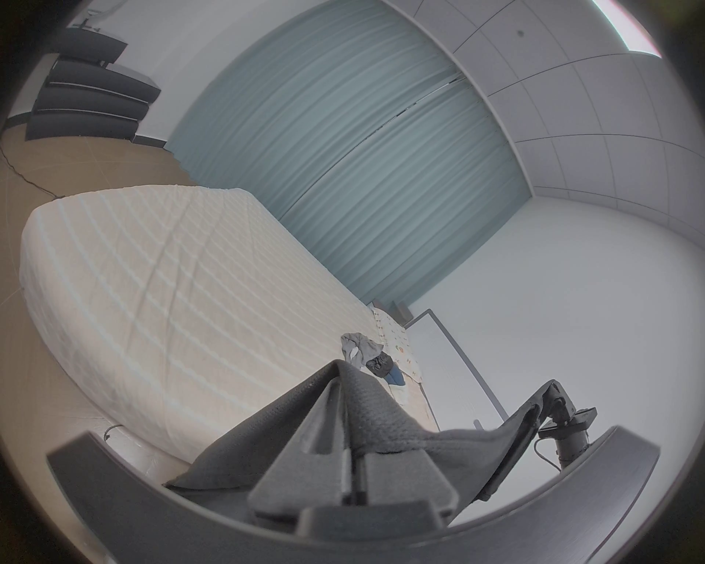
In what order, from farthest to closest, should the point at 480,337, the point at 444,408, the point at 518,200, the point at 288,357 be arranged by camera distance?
the point at 518,200 → the point at 480,337 → the point at 444,408 → the point at 288,357

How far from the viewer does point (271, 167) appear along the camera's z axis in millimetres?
1525

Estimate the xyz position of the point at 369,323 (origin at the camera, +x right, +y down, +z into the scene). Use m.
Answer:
(0.139, 0.339, 1.516)

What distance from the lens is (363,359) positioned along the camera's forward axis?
86.2cm

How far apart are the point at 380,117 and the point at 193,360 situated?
2.09 meters

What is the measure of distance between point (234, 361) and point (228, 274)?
0.33m

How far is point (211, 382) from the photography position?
32.8 cm

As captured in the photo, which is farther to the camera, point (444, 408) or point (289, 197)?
point (289, 197)

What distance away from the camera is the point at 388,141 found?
1.51 meters

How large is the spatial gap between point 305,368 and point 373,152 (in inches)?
70.39

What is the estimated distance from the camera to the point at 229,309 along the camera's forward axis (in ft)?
1.68

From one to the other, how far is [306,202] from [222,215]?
99.2 centimetres

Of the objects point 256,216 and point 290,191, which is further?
point 290,191

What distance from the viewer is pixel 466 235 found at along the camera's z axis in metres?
1.93

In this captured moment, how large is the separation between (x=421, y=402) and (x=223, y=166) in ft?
8.72

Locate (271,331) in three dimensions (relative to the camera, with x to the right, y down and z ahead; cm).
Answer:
(-27.5, 16.8, 60.6)

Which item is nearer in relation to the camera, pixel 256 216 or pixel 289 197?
pixel 256 216

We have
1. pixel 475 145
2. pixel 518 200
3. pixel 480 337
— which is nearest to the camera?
pixel 480 337

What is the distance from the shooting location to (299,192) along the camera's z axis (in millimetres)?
1640

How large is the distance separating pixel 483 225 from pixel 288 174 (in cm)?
215.6

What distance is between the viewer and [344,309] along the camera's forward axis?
1.30 metres

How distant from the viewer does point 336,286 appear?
149.5 cm

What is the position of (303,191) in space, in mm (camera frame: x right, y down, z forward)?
(-457, -834, 1640)
